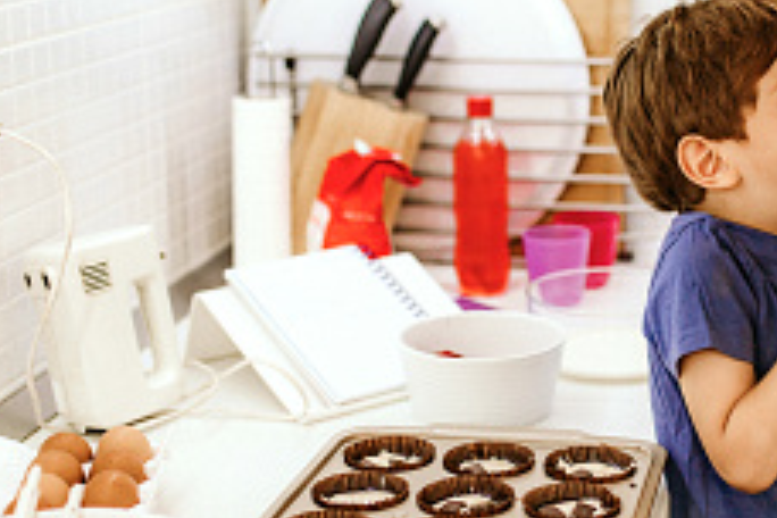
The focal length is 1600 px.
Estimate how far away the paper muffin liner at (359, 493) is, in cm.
132.3
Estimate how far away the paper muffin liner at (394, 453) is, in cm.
139.9
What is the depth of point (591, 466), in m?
1.38
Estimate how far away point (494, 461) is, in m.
1.38
